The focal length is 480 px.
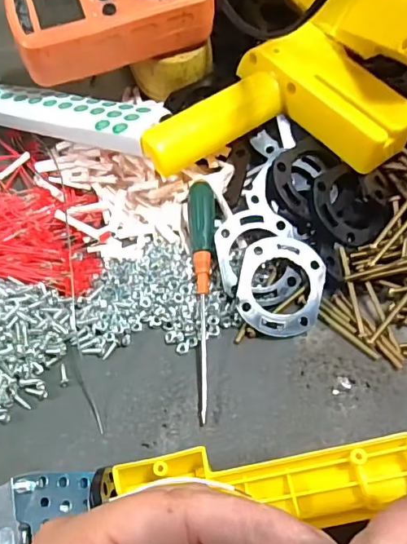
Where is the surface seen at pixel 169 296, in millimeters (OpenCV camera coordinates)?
(-21, 15, 290)

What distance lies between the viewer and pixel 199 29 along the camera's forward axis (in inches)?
13.18

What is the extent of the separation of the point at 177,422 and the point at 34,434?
8.2 centimetres

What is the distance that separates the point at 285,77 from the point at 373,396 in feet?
0.657

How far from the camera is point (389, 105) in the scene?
11.82 inches

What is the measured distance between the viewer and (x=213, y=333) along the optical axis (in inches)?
11.26

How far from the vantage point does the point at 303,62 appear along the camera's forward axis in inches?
12.47

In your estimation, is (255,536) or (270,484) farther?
(270,484)

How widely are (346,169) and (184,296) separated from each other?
0.127 metres

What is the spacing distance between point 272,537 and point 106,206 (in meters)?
0.242

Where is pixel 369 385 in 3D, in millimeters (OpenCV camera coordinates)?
(93, 64, 267)

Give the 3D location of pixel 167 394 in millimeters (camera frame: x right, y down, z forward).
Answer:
(-21, 71, 270)

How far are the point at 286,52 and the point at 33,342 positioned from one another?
0.782 ft

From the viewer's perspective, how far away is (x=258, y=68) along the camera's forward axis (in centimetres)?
32.3

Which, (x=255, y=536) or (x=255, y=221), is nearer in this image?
(x=255, y=536)

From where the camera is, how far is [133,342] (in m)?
0.284

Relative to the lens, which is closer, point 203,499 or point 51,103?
point 203,499

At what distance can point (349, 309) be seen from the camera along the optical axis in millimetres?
290

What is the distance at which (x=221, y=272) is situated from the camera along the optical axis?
0.294 metres

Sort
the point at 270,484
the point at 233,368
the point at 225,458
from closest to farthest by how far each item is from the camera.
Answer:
the point at 270,484 < the point at 225,458 < the point at 233,368

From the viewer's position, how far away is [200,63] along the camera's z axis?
35.4 centimetres

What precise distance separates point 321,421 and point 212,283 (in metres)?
0.102

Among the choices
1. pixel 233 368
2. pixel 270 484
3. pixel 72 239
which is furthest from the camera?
pixel 72 239
